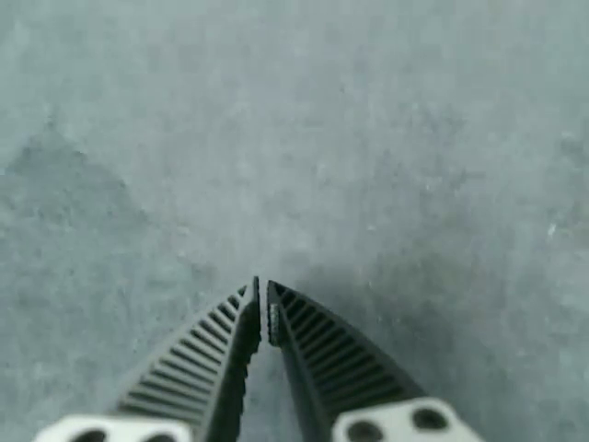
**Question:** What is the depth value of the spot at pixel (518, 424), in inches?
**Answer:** 5.9 in

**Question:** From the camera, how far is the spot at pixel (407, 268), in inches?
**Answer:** 6.9 in

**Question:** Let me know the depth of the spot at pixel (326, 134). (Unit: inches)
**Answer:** 8.1 in

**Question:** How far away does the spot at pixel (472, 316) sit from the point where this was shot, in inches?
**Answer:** 6.6 in

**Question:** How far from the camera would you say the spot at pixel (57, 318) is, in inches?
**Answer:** 6.7 in

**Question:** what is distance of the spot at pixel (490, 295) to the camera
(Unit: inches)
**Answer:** 6.7 in

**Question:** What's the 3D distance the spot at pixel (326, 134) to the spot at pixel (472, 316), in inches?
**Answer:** 4.2 in

